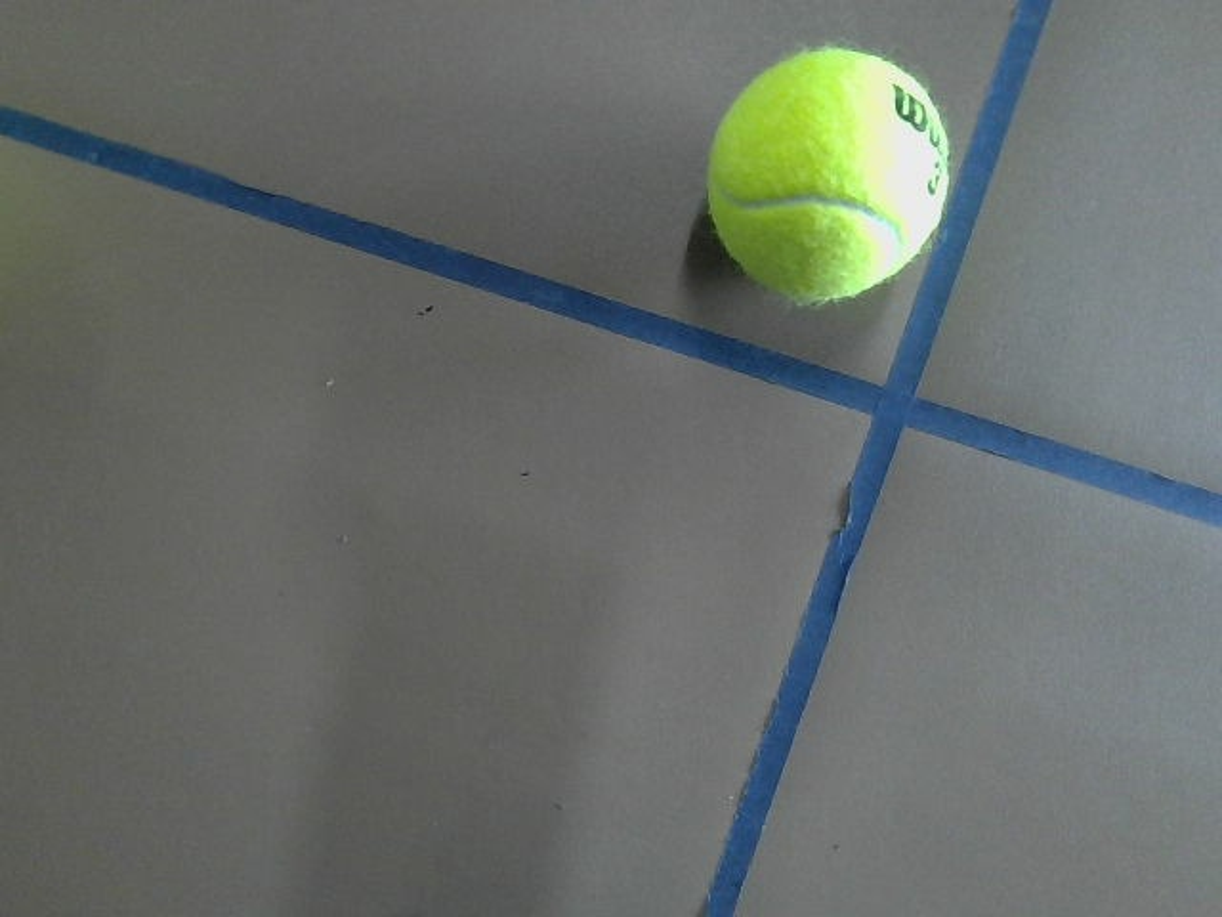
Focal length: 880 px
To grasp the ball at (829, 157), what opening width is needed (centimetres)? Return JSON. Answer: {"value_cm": 6.5}
